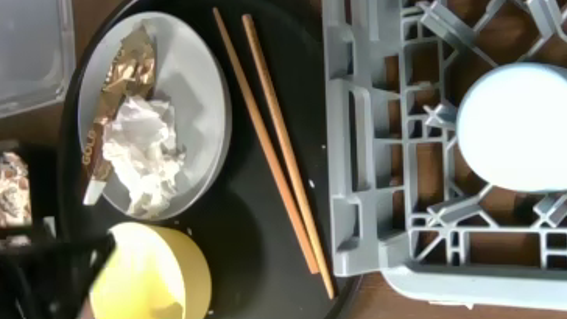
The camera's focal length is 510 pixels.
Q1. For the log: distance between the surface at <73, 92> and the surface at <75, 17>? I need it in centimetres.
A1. 9.0 centimetres

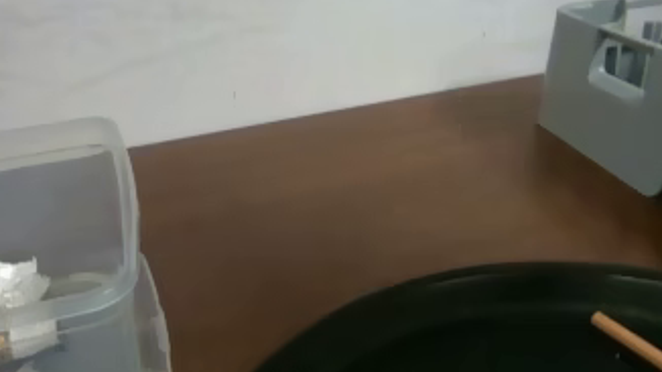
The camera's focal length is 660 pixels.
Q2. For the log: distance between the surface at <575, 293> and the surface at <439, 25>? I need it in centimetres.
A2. 36.7 centimetres

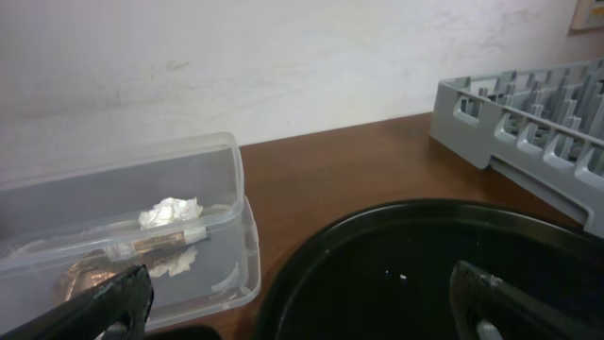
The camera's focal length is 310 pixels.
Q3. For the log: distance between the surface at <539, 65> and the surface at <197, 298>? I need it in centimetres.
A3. 89.7 centimetres

